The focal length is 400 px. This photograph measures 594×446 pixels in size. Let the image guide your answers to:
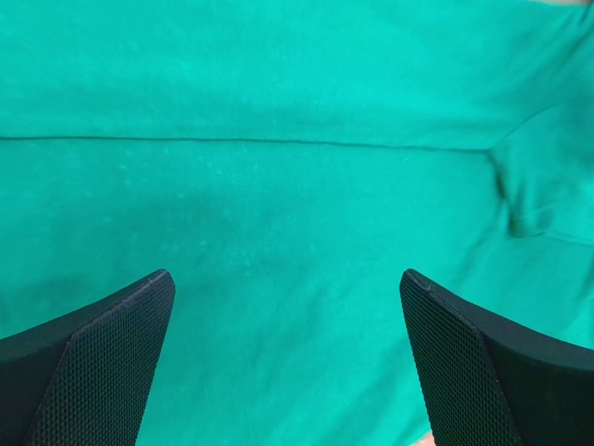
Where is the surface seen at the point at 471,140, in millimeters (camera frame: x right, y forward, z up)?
(140, 320, 66)

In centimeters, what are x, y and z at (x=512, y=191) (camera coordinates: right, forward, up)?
(18.4, 34.1, 2.7)

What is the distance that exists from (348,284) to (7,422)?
21.7 centimetres

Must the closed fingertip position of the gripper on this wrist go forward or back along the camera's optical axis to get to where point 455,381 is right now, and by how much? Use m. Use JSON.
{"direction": "back", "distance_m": 0.053}

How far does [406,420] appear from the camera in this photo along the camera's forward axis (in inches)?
11.40

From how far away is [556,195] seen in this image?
36.9 cm

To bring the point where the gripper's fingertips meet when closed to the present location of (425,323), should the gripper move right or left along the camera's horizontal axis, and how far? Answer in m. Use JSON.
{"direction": "right", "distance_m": 0.042}

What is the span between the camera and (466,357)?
0.089 metres

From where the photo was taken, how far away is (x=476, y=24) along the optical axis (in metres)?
0.324

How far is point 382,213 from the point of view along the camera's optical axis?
0.279 meters

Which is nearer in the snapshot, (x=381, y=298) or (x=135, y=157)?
(x=135, y=157)

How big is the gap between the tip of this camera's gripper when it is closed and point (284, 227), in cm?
9.9

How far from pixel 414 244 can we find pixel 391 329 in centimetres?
6.3

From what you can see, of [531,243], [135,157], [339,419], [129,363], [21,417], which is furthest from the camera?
[531,243]

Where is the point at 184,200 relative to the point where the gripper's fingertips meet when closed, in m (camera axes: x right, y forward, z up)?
(-0.058, 0.072, 0.033)

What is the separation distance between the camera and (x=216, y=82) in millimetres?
227

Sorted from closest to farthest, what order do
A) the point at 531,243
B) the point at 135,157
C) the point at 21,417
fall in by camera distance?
1. the point at 21,417
2. the point at 135,157
3. the point at 531,243

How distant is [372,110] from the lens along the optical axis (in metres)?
0.275

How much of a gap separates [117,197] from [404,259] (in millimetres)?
192

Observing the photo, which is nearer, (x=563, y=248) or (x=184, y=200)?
(x=184, y=200)

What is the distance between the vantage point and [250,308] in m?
0.237

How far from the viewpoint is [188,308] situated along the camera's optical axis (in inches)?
8.69

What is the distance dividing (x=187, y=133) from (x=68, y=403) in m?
0.162

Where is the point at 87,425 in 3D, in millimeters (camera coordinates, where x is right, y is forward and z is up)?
(-47, 90, -46)

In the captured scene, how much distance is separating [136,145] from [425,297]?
0.164m

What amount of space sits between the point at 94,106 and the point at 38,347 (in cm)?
15.5

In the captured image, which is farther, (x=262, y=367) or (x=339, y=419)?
(x=339, y=419)
